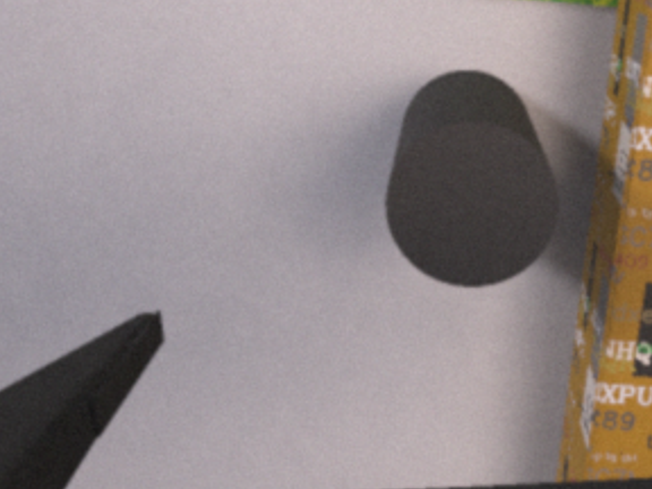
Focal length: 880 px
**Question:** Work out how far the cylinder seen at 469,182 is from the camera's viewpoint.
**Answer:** I'd say 16.2 cm.

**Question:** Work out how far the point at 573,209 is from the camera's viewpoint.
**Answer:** I'd say 22.2 cm.

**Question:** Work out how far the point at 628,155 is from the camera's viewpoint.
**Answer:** I'd say 18.1 cm.

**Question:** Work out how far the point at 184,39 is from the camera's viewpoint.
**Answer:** I'd say 22.0 cm.

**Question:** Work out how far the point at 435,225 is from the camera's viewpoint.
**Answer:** I'd say 16.6 cm.

